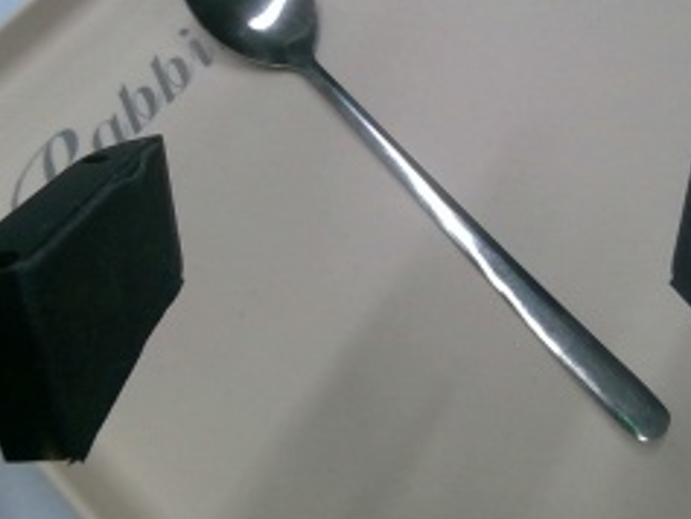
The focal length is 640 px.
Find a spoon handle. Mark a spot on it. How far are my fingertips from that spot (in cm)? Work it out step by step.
Where the fingertips would meet: pixel (413, 162), depth ≈ 10.8 cm
Spoon handle: pixel (604, 377), depth ≈ 14.6 cm
Forward = object depth − fingertip depth = 14.6 − 10.8 = 3.8 cm
Right of the fingertips ≈ 4.6 cm
Down from the fingertips ≈ 4.8 cm
Distance = √(forward² + right² + down²) = √(3.8² + 4.6² + 4.8²) = 7.7 cm
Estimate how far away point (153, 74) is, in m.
0.20
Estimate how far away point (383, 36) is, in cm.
19.2
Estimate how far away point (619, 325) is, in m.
0.15
